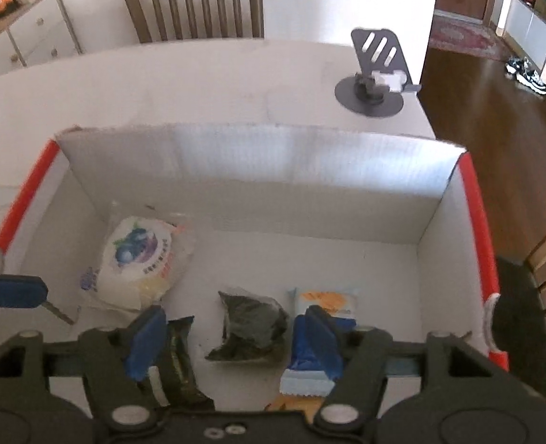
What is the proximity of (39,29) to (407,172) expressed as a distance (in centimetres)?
122.5

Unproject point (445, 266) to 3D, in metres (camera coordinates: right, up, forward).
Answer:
(0.110, -0.027, 0.204)

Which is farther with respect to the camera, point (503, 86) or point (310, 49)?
point (503, 86)

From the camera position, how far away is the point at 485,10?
2103 mm

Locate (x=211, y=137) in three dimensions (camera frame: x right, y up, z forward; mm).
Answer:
(-37, 52, 210)

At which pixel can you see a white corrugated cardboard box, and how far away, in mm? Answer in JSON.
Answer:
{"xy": [263, 186], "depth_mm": 241}

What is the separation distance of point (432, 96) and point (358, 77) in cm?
147.4

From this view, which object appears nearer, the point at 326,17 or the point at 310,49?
the point at 310,49

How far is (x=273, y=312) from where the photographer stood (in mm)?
224

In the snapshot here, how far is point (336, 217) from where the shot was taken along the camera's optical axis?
0.259m

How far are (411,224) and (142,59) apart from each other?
44.4 cm

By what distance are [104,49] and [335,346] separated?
4.648 feet

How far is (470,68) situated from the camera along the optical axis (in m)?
1.787

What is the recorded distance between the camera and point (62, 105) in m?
0.421

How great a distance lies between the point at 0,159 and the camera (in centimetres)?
37.0

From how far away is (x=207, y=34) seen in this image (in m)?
1.062

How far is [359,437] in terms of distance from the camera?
5.0cm

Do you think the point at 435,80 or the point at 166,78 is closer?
the point at 166,78
